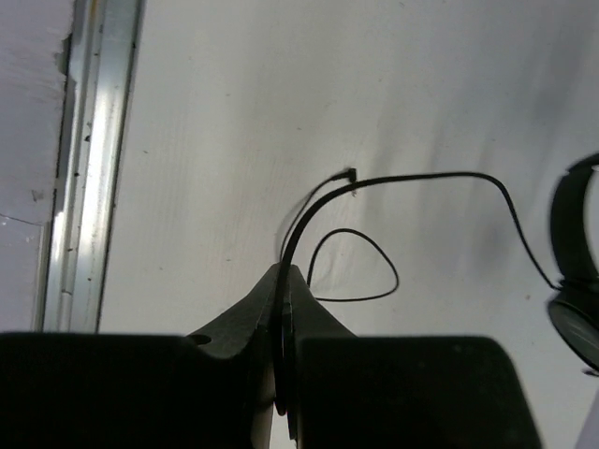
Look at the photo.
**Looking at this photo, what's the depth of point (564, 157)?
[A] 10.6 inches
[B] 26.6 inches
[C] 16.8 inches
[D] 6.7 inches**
[C]

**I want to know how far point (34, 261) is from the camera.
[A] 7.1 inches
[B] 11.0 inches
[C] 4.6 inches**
[B]

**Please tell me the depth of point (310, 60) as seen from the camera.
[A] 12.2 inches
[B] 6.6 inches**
[A]

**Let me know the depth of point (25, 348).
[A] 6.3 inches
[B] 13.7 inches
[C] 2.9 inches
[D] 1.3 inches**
[D]

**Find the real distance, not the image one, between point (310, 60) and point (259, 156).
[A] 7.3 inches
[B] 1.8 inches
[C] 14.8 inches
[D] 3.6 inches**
[D]

